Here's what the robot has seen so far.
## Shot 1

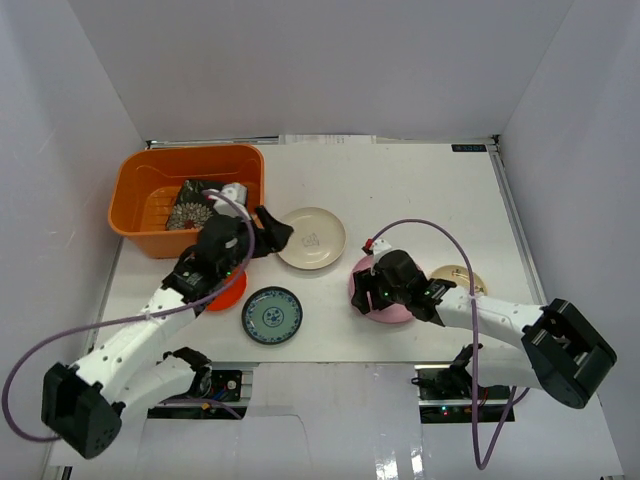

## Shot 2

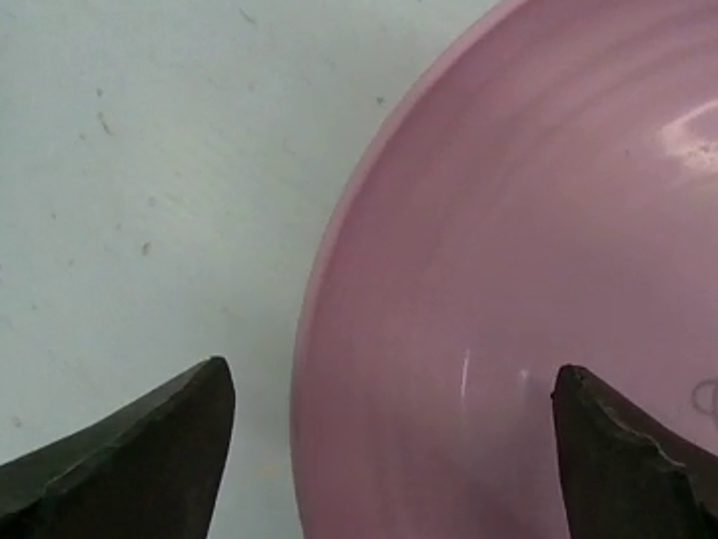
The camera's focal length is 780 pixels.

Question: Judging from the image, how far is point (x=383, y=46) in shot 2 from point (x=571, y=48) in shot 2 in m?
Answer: 0.044 m

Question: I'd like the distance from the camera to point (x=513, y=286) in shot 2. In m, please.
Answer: 0.168 m

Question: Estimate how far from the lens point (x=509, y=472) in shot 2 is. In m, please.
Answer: 0.169 m

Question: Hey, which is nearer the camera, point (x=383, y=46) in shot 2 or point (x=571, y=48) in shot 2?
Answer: point (x=571, y=48) in shot 2

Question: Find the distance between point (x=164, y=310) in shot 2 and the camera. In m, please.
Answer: 0.202 m

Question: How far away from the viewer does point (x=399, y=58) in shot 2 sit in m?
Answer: 0.176 m

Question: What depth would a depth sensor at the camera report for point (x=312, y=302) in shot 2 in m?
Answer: 0.159 m

